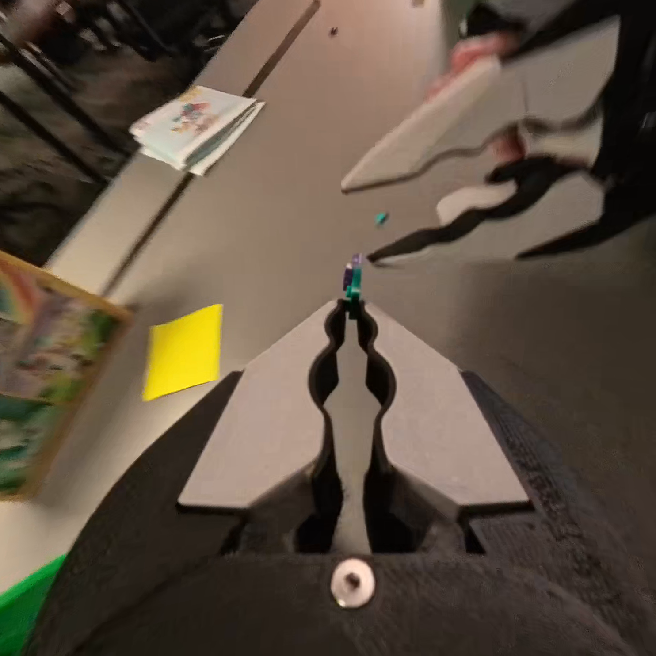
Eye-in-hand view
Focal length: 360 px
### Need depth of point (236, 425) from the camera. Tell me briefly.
I'd say 8.1 cm.

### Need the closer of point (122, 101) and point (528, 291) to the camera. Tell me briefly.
Point (528, 291).

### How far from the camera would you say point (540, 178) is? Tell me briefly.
I'd estimate 14.5 cm.

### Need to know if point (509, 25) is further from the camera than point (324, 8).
no

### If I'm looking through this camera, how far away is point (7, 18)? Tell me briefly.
Maybe 190.6 cm.

